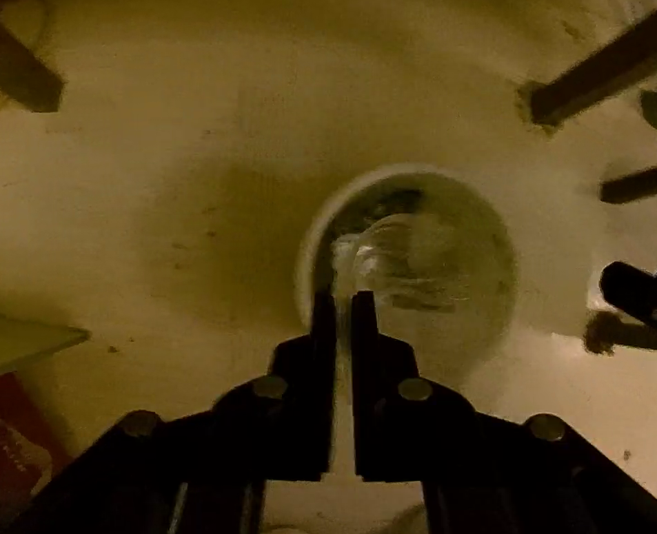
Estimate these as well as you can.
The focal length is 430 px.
Determine whether the spot at pixel (71, 96) or the round white bin at pixel (311, 251) is closer to the camera.

the round white bin at pixel (311, 251)

distance camera the spot at pixel (234, 189)
No need to be exact.

43 cm

So how far away from us is the spot at pixel (71, 322) in this picture? No need to be exact.

41 cm

Using depth, how far is the round white bin at pixel (311, 251) from the spot at pixel (234, 189)? No need to be exact.

17 cm

